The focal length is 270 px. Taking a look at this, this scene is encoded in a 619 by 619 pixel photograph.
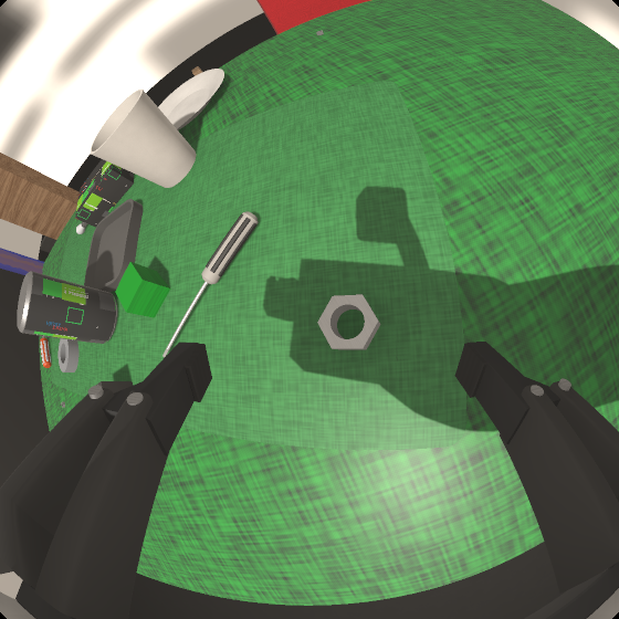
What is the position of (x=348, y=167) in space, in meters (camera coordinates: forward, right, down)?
(0.195, 0.032, -0.114)

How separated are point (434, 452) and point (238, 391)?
0.481 feet

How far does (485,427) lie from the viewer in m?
0.133

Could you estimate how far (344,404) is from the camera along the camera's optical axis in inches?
6.56

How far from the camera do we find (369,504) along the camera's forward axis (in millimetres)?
148

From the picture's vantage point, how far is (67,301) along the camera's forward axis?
7.97 inches

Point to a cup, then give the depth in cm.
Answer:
(144, 142), 19.5 cm

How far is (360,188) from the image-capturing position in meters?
0.188

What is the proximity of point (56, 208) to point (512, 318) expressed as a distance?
7.006 ft

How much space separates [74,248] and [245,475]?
0.514 m

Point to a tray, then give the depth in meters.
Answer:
[113, 247], 0.297 meters

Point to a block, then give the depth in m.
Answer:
(142, 291), 0.212 m

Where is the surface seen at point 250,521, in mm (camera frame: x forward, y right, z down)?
(173, -49, 177)

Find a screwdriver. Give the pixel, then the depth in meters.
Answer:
(222, 259), 0.203 meters

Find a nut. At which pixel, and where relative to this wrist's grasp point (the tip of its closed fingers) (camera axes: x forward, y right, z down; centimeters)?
(333, 318), offset (7.7, 0.4, -1.3)

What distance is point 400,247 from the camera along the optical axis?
171 mm

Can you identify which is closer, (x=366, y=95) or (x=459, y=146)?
(x=459, y=146)

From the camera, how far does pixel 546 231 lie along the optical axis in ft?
0.442

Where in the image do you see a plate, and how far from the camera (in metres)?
[191, 97], 0.314 metres

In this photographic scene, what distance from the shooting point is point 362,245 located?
0.592 ft

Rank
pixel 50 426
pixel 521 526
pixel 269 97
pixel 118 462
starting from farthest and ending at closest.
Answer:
pixel 50 426 > pixel 269 97 > pixel 521 526 > pixel 118 462

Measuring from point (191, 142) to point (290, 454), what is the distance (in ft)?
1.209

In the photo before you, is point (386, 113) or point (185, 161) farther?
point (185, 161)
